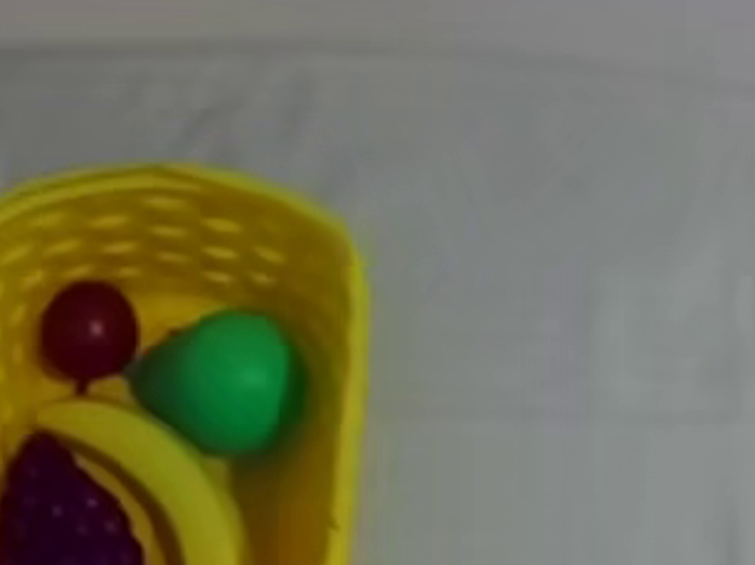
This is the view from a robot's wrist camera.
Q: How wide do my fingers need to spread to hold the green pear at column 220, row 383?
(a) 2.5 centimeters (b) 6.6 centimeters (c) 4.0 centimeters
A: b
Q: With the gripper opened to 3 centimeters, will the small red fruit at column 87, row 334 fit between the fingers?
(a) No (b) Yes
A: a
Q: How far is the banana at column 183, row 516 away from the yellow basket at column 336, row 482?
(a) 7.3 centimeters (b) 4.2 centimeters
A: a
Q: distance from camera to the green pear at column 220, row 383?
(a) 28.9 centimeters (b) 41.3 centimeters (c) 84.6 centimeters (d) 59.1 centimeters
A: b
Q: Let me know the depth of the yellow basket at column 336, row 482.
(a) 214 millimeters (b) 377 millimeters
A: b
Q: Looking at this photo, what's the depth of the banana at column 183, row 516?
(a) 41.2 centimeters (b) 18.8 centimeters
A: a
